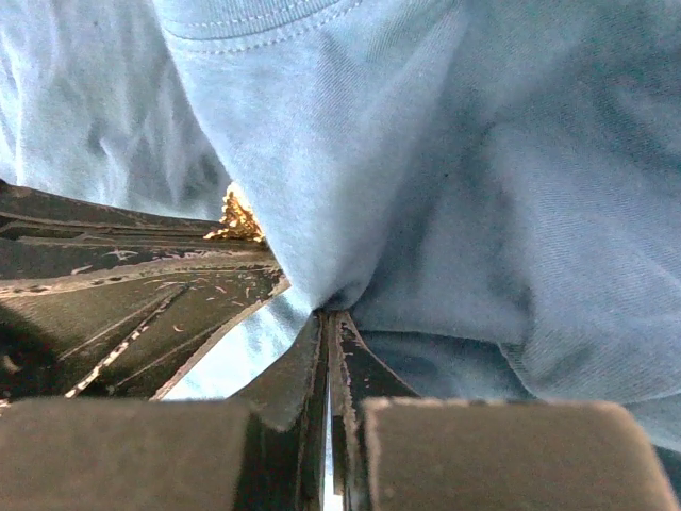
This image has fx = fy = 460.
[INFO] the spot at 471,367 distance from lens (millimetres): 143
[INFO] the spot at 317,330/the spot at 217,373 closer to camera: spot at 317,330
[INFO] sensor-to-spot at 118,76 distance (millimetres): 173
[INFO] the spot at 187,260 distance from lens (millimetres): 123
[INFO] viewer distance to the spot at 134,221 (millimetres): 128
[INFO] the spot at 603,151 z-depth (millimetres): 114
